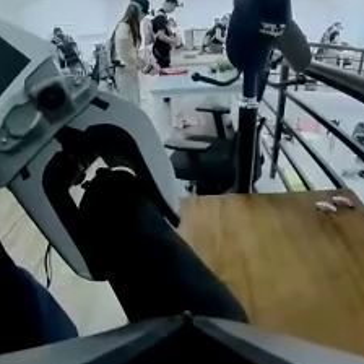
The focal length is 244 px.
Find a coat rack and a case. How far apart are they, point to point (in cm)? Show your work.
Coat rack: pixel (247, 152), depth: about 66.0 cm
Case: pixel (140, 244), depth: about 14.3 cm
Difference across the image: about 24.6 cm
Depth difference = 66.0 - 14.3 = 51.7 cm
Distance = sqrt(difference across the image^2 + depth difference^2) = sqrt(24.6^2 + 51.7^2) = 57.3 cm
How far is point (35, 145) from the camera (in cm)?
15.6
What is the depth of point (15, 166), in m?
0.154
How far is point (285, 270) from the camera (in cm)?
46.0
